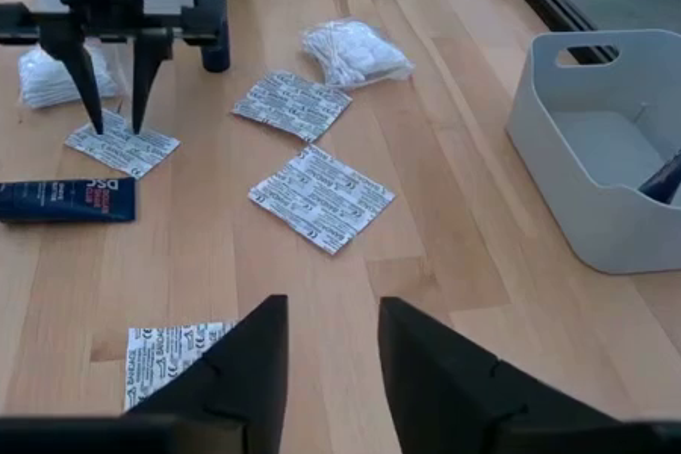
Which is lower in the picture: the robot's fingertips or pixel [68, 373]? pixel [68, 373]
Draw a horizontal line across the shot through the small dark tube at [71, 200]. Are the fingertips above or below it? below
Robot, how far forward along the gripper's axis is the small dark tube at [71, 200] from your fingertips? 0.257 m
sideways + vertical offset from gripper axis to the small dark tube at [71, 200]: left by 0.175 m, down by 0.048 m
